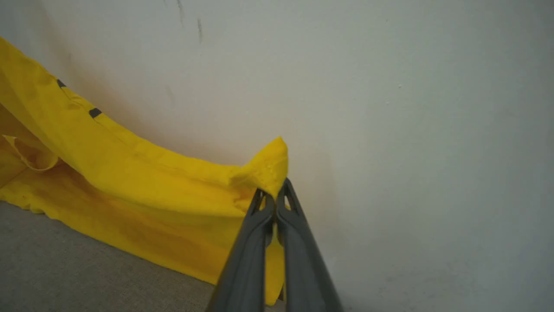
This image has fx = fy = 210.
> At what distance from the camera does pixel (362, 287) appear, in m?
0.233 metres.
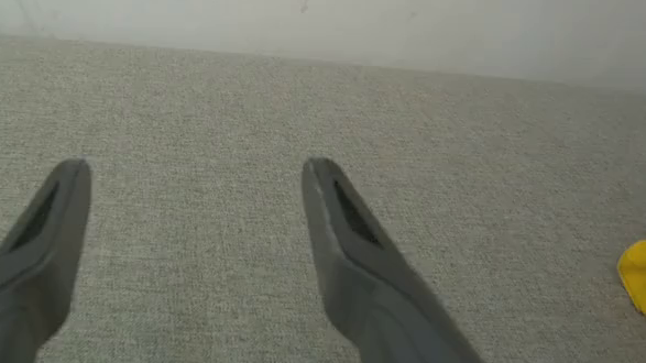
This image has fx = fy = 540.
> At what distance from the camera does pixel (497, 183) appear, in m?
0.307 metres.
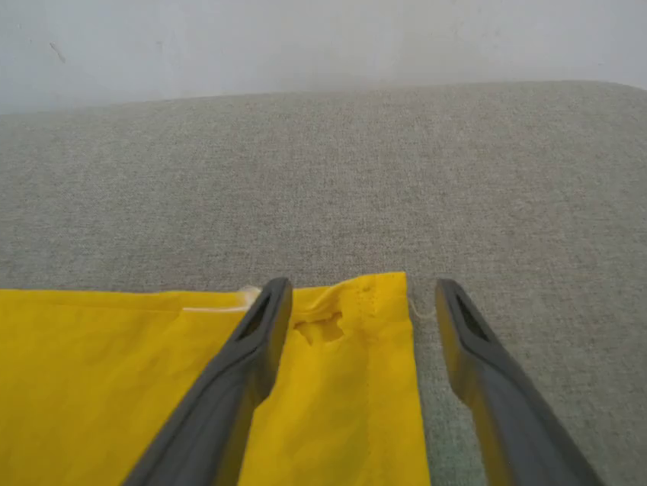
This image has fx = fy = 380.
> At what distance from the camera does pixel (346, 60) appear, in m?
0.378 metres.
